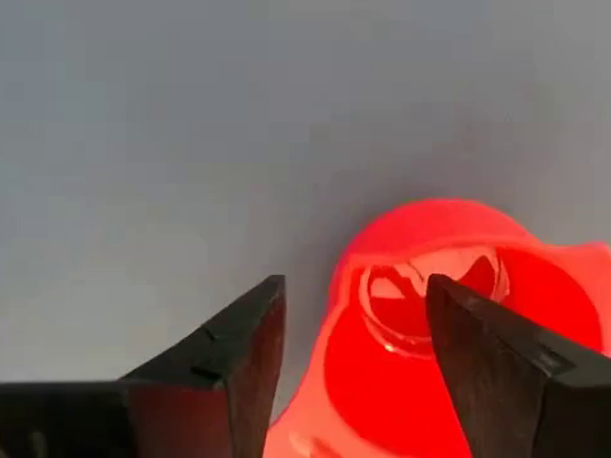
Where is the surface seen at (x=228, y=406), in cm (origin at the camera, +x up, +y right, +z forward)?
(-2.7, -1.2, 6.3)

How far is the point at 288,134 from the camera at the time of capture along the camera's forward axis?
0.465 feet

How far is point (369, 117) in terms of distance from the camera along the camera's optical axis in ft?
0.448

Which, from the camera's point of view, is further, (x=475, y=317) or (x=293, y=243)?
(x=293, y=243)

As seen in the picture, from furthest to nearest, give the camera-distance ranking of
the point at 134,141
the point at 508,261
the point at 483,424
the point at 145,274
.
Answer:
1. the point at 145,274
2. the point at 134,141
3. the point at 508,261
4. the point at 483,424

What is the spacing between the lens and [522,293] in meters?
0.125

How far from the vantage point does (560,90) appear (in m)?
0.126

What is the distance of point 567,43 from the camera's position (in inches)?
4.77

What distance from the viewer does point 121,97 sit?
0.143 meters

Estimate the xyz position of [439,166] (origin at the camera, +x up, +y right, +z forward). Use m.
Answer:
(0.022, 0.046, 0.140)

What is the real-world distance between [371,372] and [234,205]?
75 mm

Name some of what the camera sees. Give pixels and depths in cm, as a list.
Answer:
- red cup [560, 293]: 11.0 cm

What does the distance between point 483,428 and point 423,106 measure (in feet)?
0.315

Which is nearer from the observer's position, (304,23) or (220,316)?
(220,316)

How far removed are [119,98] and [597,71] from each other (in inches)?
6.11

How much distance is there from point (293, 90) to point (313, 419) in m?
0.099

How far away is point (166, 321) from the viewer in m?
0.178

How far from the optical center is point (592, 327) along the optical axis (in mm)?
102
